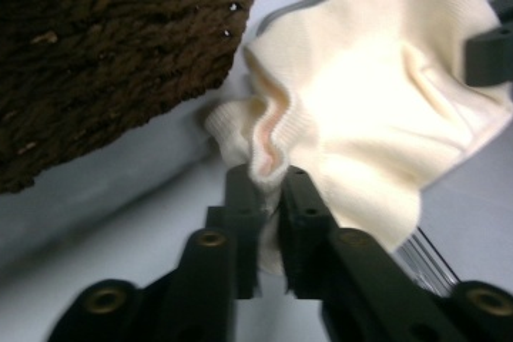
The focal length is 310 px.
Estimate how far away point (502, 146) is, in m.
0.155
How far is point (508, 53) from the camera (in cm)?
11.3
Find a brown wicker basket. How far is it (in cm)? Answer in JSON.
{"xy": [60, 71], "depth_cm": 7.2}
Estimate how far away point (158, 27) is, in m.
0.079
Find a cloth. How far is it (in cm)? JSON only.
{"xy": [364, 113], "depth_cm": 11.2}
